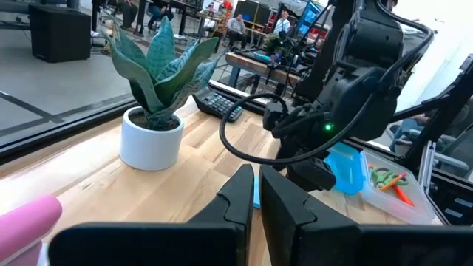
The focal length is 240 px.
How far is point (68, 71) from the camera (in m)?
2.649
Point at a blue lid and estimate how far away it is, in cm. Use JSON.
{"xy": [344, 159], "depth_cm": 66.3}
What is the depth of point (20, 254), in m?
0.189
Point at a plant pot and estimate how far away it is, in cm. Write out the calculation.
Position in the image: (150, 146)
Edges: (121, 134), (179, 146)
Span in the image = √((179 - 121)² + (146 - 134)²) = 59 px
Physical span ≈ 9.3 cm
Depth = focal length × physical span / span in the image = 240 × 9.3 / 59 = 37.8 cm
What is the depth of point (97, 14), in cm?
361.1
